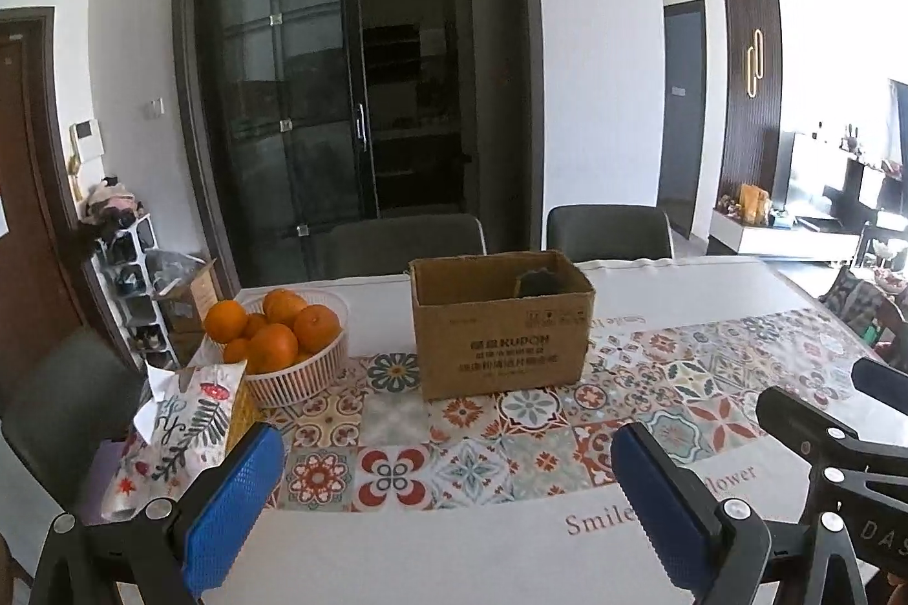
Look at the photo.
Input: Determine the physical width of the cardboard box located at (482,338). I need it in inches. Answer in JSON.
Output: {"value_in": 9.0}
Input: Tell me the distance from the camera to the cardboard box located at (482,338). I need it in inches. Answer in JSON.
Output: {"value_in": 19.6}
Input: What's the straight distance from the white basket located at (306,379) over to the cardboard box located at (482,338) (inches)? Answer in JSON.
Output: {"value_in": 10.1}
